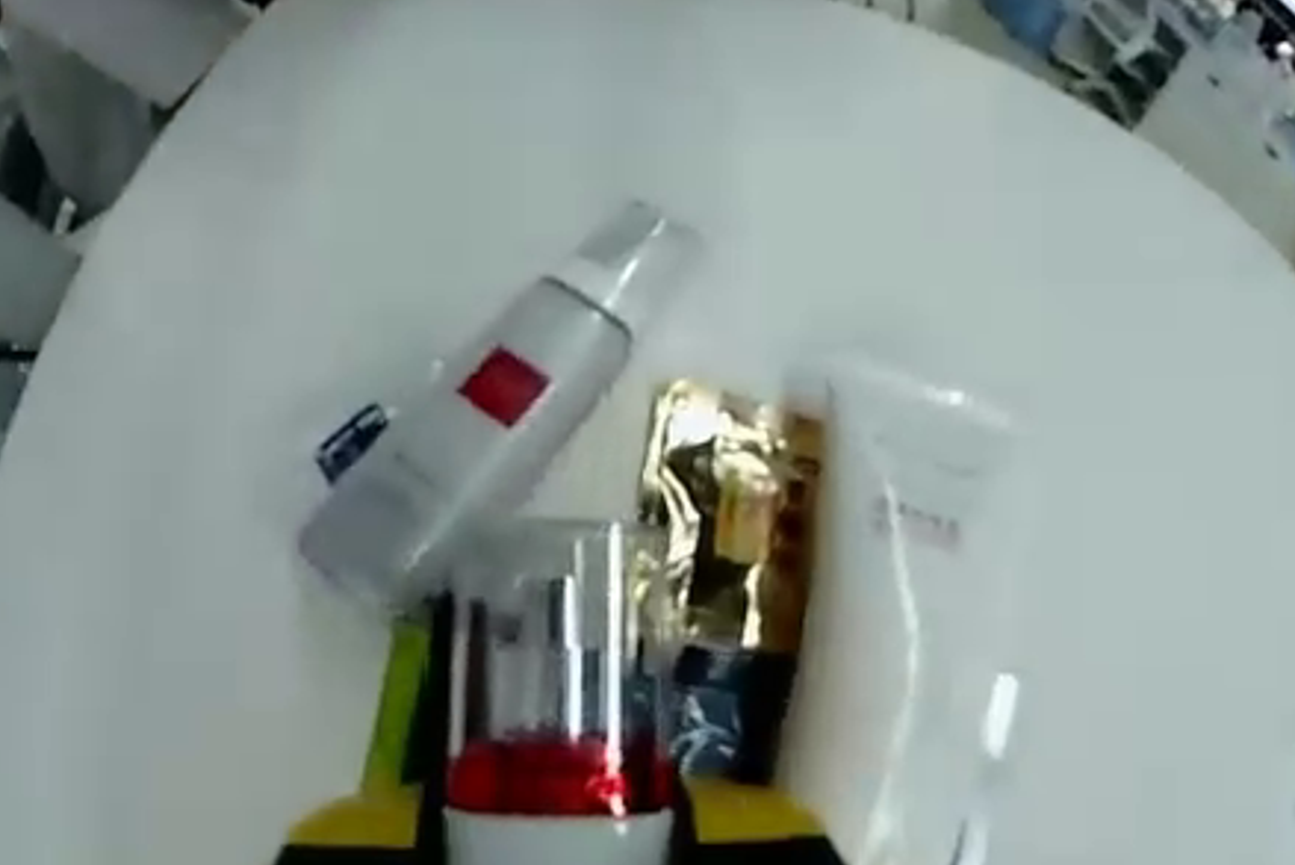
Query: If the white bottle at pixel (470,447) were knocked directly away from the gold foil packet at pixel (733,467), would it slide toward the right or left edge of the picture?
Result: left
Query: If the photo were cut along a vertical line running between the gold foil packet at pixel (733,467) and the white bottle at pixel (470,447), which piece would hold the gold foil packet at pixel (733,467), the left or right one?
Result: right
